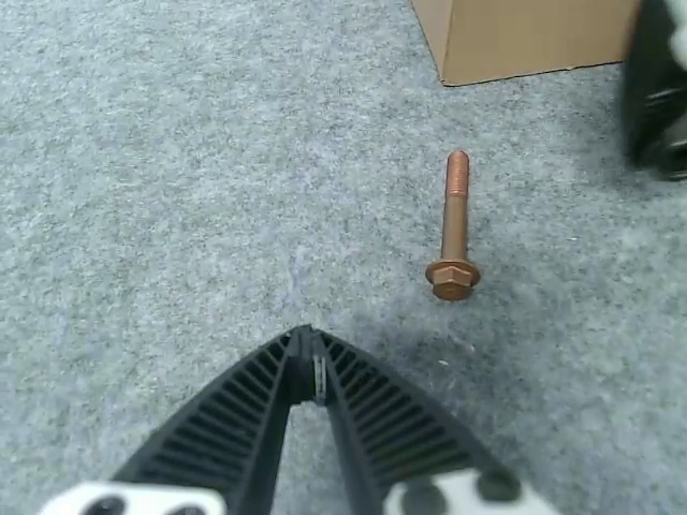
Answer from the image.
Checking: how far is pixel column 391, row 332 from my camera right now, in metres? 0.191 metres
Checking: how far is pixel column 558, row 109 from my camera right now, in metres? 0.244 metres
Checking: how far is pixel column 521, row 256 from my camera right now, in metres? 0.203 metres
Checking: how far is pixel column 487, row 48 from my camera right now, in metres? 0.239 metres
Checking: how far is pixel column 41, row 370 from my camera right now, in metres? 0.192 metres
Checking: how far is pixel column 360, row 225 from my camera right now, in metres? 0.217 metres
